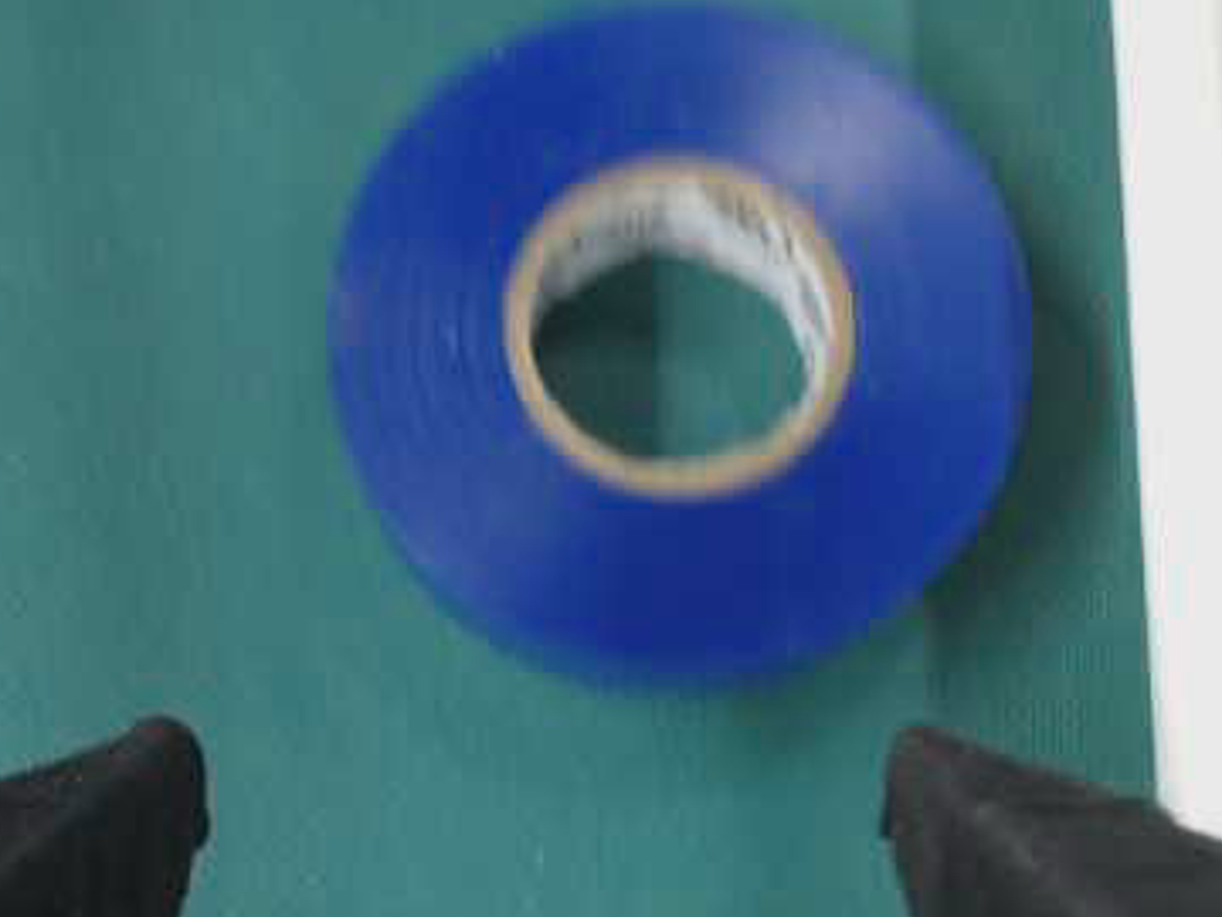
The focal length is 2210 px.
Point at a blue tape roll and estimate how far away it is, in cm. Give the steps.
Location: (622, 585)
Edge pixels: (337, 344), (1026, 344)
Apparent size = 1026 − 337 = 689 px
Physical size ≈ 7.3 cm
Depth = focal length × physical size / apparent size = 2210 × 7.3 / 689 = 23.4 cm
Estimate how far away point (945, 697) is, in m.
0.245
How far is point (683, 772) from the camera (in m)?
0.243
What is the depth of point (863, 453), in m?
0.231
